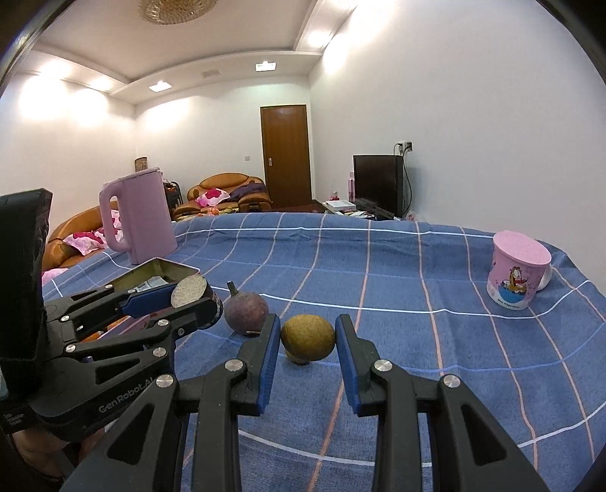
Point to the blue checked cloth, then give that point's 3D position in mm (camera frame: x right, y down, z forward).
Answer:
(378,265), at (119, 7, 366)

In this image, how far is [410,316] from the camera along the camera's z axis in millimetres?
247

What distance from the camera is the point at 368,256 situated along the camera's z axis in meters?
0.379

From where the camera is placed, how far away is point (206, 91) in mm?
3246

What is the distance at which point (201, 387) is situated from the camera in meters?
0.067

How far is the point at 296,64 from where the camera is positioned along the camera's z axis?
2992mm

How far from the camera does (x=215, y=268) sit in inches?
15.84

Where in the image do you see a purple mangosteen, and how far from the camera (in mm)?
[246, 312], 226 mm

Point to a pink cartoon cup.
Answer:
(517,271)

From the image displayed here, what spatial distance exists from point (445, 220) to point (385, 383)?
1.458m

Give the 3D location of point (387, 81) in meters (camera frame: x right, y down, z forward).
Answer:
(0.670, -1.466, 1.391)

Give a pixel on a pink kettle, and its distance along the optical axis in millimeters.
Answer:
[138, 219], 423 millimeters

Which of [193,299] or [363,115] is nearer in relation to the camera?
[193,299]

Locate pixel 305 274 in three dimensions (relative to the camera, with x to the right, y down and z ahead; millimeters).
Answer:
(-1, 21, 366)

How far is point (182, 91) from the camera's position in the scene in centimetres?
311.7

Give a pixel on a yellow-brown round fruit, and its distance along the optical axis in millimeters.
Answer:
[308, 337], 111 millimeters

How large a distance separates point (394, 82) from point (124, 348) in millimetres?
2049

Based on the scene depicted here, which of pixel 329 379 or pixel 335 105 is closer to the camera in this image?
pixel 329 379

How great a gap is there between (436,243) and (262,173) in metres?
4.225

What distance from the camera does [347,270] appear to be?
0.365 m

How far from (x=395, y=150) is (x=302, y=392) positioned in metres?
1.842

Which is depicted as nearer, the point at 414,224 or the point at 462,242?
the point at 462,242
